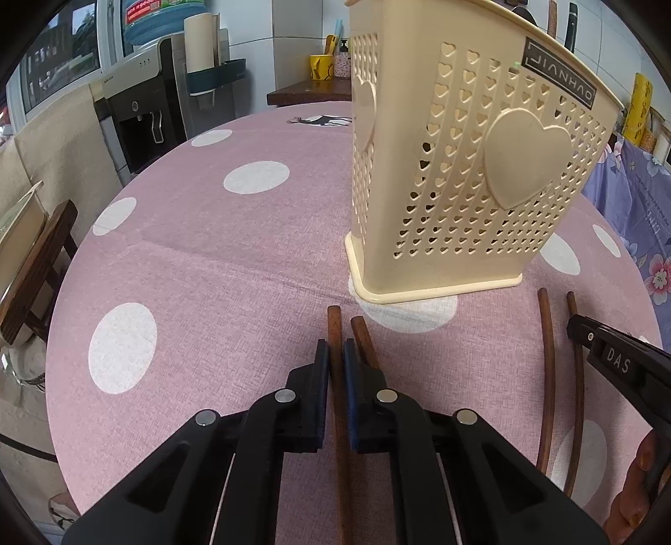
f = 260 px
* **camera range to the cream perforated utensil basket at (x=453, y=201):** 9.6 cm
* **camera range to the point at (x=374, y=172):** 9.2 cm
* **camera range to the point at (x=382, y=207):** 9.9 cm
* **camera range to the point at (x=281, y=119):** 37.0 cm
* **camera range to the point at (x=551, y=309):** 14.5 cm
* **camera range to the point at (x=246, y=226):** 19.0 cm
